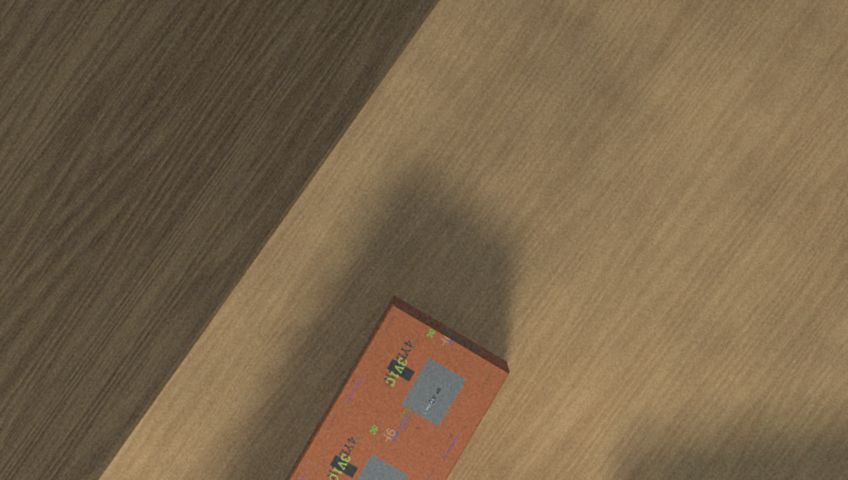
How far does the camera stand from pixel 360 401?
1.673 m

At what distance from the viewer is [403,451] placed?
167.4 cm

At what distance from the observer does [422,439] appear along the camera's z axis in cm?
167.3

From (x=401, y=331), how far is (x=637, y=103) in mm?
179

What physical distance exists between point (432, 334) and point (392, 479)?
7.5 centimetres

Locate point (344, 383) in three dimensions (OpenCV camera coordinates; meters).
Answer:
(-0.040, 0.072, 1.686)

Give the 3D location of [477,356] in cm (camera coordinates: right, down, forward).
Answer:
(2.7, 5.8, 167.1)

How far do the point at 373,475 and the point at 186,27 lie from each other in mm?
971

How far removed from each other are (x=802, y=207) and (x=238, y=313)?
298 mm

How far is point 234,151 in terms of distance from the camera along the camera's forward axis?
2.594 m

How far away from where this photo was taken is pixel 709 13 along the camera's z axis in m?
1.730

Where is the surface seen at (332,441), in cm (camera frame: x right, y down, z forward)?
(-4.6, 10.1, 167.3)

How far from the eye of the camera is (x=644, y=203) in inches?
68.29

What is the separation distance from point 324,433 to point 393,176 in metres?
0.147

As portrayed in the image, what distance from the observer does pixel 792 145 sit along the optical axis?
1733 millimetres

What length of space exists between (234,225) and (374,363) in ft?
3.070

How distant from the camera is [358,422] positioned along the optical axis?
5.489ft

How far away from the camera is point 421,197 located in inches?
68.29
